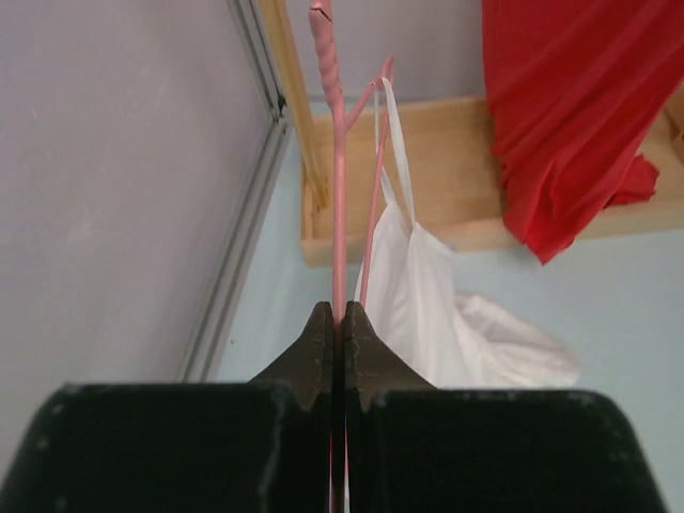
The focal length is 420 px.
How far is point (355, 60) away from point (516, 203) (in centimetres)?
38.6

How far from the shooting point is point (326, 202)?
2.007 feet

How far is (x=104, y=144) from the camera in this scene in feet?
1.33

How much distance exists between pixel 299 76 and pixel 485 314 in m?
0.34

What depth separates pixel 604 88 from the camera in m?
0.35

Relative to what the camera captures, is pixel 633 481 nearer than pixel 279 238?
Yes

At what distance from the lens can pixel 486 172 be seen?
0.61m

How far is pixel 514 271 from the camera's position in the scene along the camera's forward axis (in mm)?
537

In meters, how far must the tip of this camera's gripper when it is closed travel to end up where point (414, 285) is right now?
0.27

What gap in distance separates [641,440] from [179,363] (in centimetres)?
54.9

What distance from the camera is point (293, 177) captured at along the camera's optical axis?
25.85 inches

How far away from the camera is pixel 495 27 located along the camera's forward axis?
0.48 m

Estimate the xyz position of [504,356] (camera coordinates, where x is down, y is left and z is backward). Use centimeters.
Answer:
(10.8, -17.8, -46.5)

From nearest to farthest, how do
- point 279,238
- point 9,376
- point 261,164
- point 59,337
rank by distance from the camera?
point 9,376, point 59,337, point 279,238, point 261,164

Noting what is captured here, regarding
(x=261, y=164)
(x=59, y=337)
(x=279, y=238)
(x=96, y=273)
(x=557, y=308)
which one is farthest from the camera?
(x=261, y=164)

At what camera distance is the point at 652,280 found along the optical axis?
0.51m

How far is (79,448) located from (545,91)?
0.49 m

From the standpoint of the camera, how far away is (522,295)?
0.52m

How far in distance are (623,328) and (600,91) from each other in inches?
11.19

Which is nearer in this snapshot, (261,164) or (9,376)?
(9,376)

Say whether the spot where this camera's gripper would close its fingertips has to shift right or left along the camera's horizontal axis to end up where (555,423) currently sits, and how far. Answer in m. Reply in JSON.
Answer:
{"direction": "right", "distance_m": 0.018}

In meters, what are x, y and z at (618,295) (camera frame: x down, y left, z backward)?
(0.044, -0.334, -0.507)

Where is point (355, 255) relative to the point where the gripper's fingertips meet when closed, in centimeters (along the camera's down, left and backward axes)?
(-2.3, -1.4, -39.4)

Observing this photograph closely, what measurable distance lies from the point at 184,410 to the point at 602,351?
0.55 metres

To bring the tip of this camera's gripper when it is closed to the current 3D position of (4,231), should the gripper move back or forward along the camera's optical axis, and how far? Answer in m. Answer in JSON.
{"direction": "forward", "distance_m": 0.166}

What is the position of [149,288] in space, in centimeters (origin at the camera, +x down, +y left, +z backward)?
(3.4, 23.4, -49.4)

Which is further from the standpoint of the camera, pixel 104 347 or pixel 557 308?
pixel 557 308
